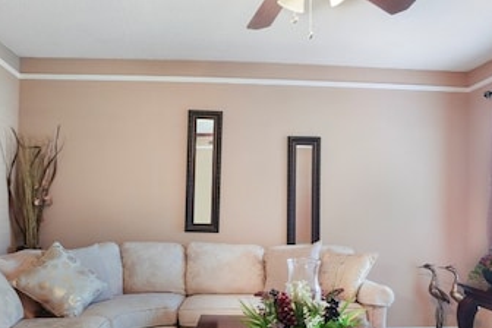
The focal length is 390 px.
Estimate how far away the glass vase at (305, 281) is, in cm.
173.2
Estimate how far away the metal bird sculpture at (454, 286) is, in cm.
379.1
